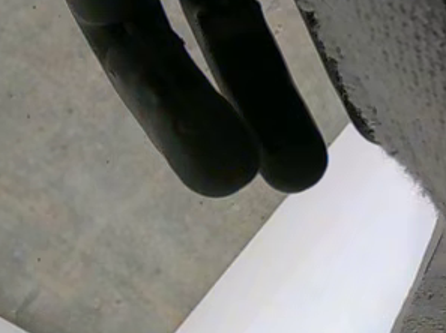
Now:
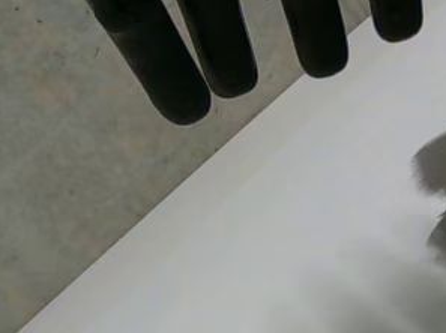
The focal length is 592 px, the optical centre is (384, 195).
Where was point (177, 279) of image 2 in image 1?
[328, 278]
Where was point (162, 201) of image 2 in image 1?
[284, 201]
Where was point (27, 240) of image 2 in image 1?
[168, 253]
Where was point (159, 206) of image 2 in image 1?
[283, 206]
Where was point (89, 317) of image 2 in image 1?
[242, 320]
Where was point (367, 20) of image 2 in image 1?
out of view
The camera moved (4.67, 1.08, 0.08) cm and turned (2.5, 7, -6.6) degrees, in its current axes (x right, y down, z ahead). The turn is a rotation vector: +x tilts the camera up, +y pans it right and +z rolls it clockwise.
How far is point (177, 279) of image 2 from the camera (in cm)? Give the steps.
Match in image 1: (328, 278)
Lens distortion: small
Corrected for the turn = (328, 278) rotated by (-2.5, -7, 6.6) degrees = (242, 295)
Disparity in x = 242 - 177 = 65 px
Pixels from centre = 242 - 384 = -142 px
Depth = (focal length * move right - pixels from centre * move ahead) / disparity = (592 * 4.67 - (-142) * 0.08) / 65 = (2764.64 - (-11.36)) / 65 = 2776 / 65 = 42.7 cm
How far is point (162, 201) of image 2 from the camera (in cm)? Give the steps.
Match in image 1: (284, 201)
Lens distortion: small
Corrected for the turn = (284, 201) rotated by (-2.5, -7, 6.6) degrees = (206, 211)
Disparity in x = 206 - 162 = 44 px
Pixels from centre = 206 - 384 = -178 px
Depth = (focal length * move right - pixels from centre * move ahead) / disparity = (592 * 4.67 - (-178) * 0.08) / 44 = (2764.64 - (-14.24)) / 44 = 2778.88 / 44 = 63.2 cm
